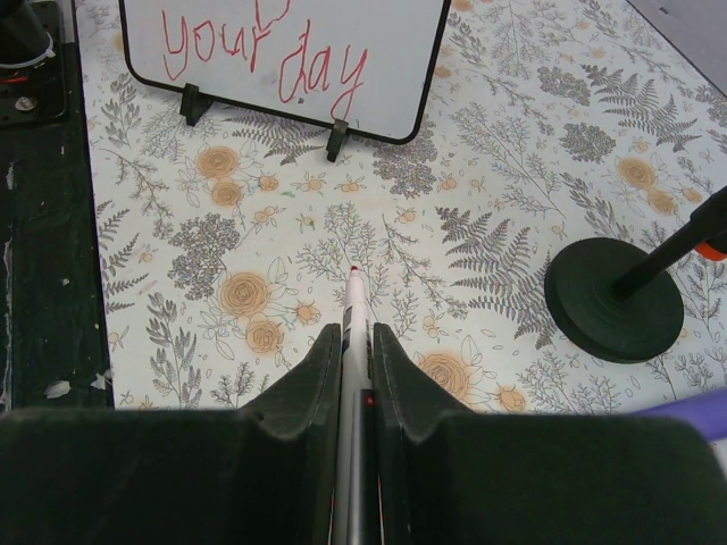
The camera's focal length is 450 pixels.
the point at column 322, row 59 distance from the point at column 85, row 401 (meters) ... 0.35
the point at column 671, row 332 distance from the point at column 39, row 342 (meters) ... 0.50
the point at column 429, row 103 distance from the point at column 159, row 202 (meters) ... 0.30
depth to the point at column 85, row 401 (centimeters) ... 32
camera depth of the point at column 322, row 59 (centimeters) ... 41
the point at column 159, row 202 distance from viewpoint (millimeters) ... 403
